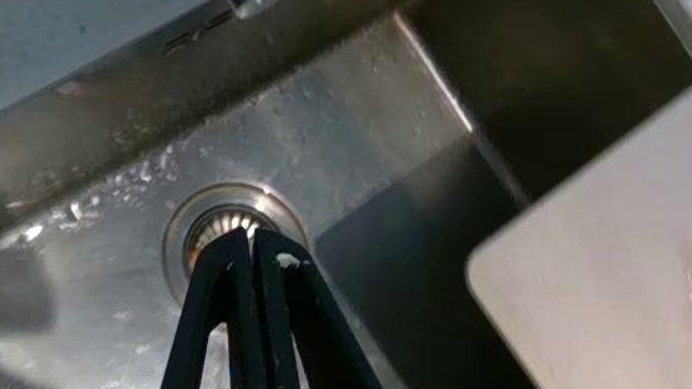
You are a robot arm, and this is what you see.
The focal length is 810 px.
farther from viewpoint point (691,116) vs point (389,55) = point (389,55)
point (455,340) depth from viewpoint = 679 millimetres
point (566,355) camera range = 466 millimetres
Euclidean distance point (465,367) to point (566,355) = 216 millimetres
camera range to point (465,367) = 674 millimetres
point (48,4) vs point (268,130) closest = point (48,4)
